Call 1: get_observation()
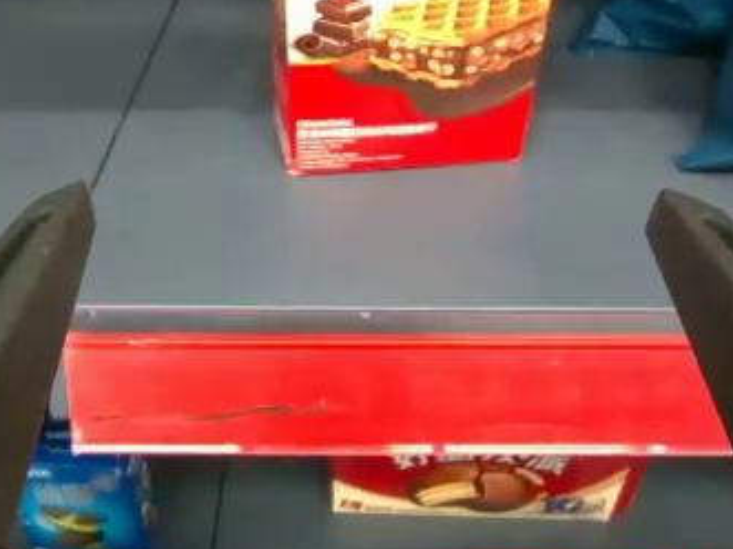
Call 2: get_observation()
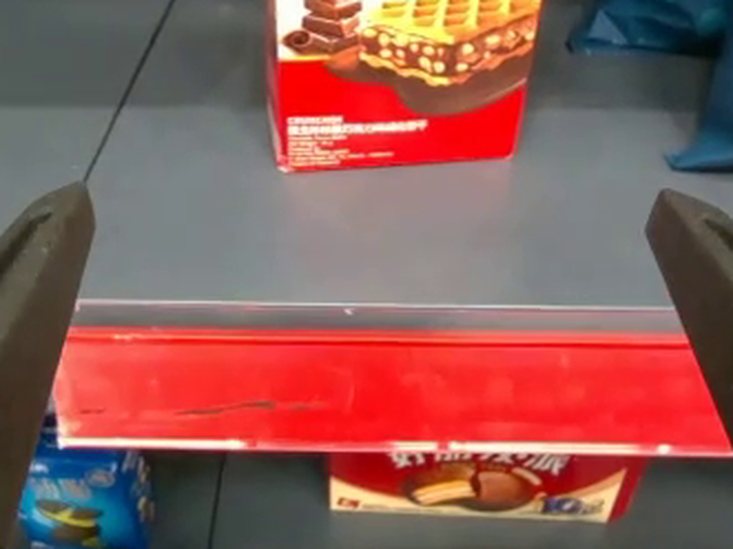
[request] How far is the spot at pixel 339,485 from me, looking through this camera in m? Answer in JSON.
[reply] {"estimate_m": 0.648}
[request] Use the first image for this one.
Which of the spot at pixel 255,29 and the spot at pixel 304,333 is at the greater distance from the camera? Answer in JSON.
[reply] {"estimate": "spot at pixel 255,29"}
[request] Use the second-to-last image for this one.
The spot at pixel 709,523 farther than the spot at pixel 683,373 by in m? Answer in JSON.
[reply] {"estimate_m": 0.388}
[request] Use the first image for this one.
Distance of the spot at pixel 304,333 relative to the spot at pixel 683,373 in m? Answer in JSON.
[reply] {"estimate_m": 0.141}
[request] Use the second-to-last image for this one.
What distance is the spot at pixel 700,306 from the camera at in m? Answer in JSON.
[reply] {"estimate_m": 0.109}
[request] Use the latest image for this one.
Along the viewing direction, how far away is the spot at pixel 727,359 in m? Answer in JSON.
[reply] {"estimate_m": 0.103}
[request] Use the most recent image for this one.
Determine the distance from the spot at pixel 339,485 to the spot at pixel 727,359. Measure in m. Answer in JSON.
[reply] {"estimate_m": 0.576}
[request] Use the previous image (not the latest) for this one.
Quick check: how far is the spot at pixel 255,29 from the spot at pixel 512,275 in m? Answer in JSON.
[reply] {"estimate_m": 0.230}
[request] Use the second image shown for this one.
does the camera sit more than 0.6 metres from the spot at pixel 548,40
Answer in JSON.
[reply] {"estimate": false}
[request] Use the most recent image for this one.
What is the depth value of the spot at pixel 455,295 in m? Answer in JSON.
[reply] {"estimate_m": 0.273}
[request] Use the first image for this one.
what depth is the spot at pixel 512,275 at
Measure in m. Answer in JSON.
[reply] {"estimate_m": 0.285}
